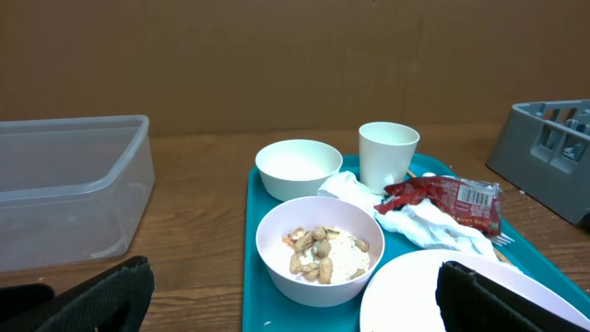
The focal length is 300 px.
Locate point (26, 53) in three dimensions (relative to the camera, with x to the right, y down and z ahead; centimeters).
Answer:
(-45.3, -19.0, 49.9)

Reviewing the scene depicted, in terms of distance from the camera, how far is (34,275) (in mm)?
299

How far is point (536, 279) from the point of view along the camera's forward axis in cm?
29.6

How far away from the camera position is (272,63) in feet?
1.836

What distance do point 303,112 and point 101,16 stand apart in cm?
38.4

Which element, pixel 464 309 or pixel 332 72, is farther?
pixel 332 72

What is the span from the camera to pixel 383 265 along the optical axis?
307 millimetres

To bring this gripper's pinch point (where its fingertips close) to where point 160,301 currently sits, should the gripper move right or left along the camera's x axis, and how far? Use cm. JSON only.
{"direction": "left", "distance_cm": 12.4}

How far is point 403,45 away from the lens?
0.577 metres

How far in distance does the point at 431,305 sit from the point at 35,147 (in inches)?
20.91

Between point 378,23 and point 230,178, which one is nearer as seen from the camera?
point 230,178

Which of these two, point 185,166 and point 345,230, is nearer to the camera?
point 345,230

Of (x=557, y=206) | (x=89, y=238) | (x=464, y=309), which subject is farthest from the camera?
(x=557, y=206)

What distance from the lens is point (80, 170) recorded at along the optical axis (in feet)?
1.431

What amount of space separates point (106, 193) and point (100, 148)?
19.2 cm

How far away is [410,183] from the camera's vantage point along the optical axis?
36.7 cm

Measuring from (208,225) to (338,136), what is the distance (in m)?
0.329

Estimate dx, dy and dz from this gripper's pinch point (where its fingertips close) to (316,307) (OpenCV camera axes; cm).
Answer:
(2.0, 9.3, 17.3)

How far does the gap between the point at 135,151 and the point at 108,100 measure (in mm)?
308

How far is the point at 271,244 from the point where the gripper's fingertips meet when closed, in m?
0.220

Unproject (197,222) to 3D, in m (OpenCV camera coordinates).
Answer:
(-0.122, 0.069, 0.372)

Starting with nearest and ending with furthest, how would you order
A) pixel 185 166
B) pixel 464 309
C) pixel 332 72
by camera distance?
pixel 464 309 < pixel 185 166 < pixel 332 72

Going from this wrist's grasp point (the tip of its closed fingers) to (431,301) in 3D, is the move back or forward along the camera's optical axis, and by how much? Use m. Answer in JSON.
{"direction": "forward", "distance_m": 0.177}

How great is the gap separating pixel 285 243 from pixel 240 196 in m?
0.123

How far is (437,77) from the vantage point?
2.036 feet

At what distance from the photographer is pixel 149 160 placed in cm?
41.0

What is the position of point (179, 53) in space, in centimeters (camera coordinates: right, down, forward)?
(-20.7, -20.0, 52.9)
